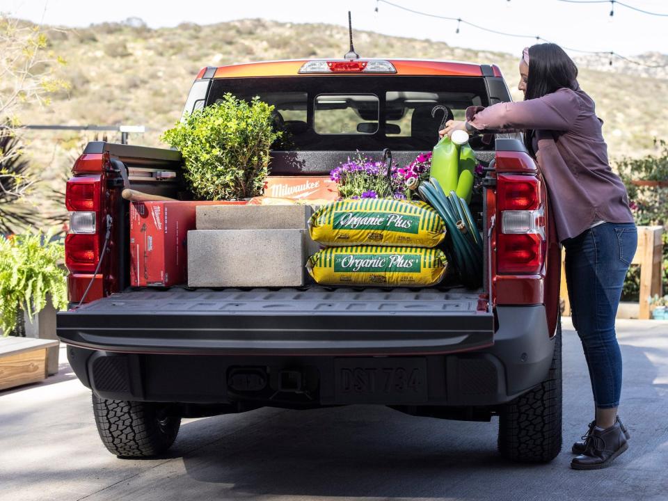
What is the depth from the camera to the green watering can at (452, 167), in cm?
469.9
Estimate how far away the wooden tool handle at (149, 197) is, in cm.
430.5
